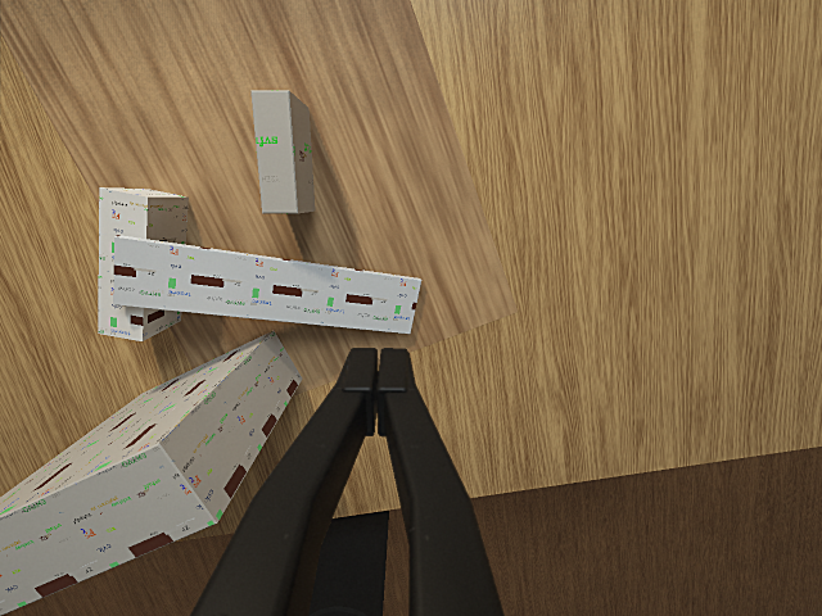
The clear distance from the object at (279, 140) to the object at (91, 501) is 10.7 centimeters.
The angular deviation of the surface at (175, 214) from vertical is 0°.
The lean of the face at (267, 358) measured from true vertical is 0°.
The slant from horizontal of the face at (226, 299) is 16°.
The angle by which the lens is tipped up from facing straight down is 15°.
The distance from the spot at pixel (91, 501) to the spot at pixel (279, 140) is 23.7 centimeters.
